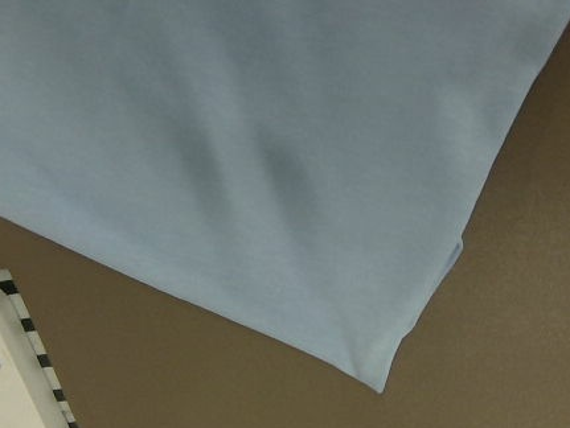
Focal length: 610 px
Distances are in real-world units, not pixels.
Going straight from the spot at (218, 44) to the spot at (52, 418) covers 184 mm.
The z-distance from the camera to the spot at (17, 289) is 261 mm.
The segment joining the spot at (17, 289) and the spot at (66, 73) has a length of 98 mm.
